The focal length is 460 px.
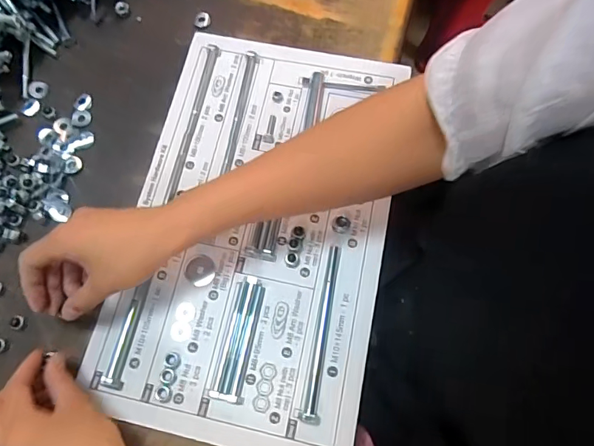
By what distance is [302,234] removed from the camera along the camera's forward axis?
433mm

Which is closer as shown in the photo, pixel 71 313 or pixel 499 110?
pixel 499 110

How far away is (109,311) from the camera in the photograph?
1.363ft

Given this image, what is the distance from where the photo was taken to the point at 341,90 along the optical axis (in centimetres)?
48.4

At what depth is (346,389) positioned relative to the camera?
1.312 feet

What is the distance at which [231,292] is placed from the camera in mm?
423

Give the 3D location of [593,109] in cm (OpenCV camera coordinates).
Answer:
(16.4, -6.3, 26.4)

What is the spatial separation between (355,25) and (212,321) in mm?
360

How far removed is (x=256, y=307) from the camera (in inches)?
16.50

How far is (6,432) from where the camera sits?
0.995 ft

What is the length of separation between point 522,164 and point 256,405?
27.6cm

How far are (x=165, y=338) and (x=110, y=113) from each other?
0.246 m

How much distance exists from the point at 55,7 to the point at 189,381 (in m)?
0.437

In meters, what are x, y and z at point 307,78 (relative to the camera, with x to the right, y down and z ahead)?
(0.011, -0.153, 0.483)

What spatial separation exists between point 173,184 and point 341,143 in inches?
7.54

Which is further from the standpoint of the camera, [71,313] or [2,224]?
[2,224]

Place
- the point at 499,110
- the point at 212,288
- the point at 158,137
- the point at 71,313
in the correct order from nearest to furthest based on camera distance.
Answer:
the point at 499,110, the point at 71,313, the point at 212,288, the point at 158,137

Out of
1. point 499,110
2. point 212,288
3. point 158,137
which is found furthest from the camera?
point 158,137

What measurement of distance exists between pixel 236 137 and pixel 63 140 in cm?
18.0

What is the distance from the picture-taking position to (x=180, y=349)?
40.6 centimetres

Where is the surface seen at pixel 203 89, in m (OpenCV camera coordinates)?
(-0.101, -0.143, 0.484)

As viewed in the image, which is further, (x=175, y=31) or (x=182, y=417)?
(x=175, y=31)

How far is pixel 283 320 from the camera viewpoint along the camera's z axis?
1.366 feet
